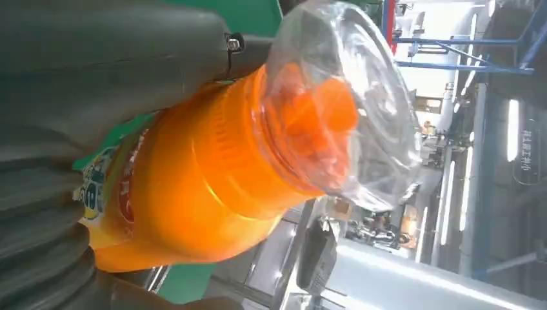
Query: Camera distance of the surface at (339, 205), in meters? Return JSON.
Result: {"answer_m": 1.721}
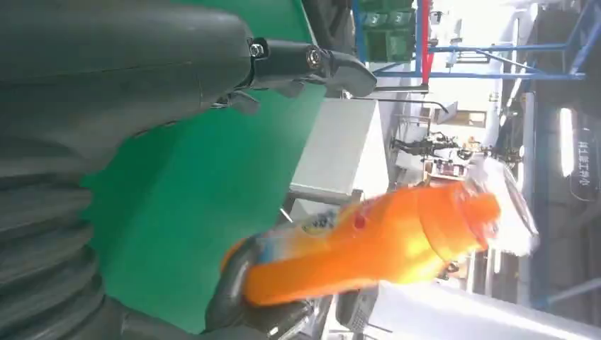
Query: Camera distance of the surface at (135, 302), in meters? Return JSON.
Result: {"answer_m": 0.369}
